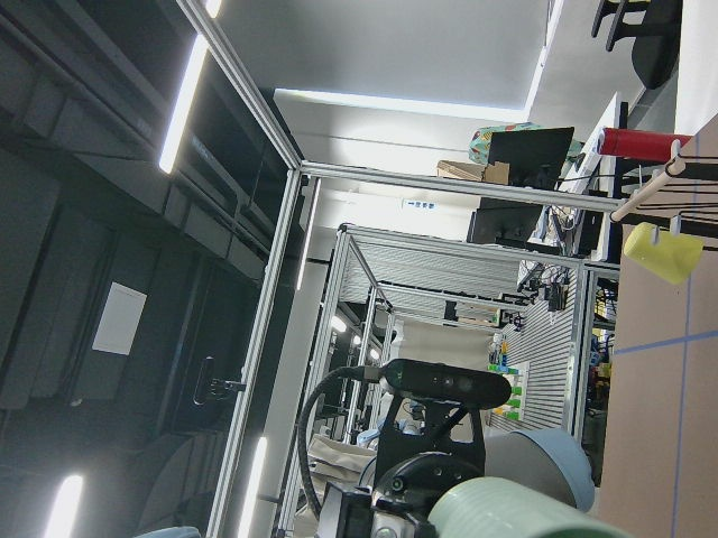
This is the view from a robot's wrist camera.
Query: Which of pixel <638, 194> and pixel <567, 135> is the camera farther from?
Result: Pixel <567, 135>
Query: In terms of distance from the camera, by what margin does pixel <620, 117> exceed pixel <633, 302>? Give it in meters.
Result: 0.8 m
Query: Tell which is farther away: pixel <412, 456> or pixel <531, 309>.
Result: Pixel <531, 309>
Query: What is the depth value of pixel <535, 323>? Give it in meters.
Result: 2.6 m
Query: Please determine how far apart pixel <620, 117> and pixel <567, 135> are. Give it in meters.
Result: 0.2 m
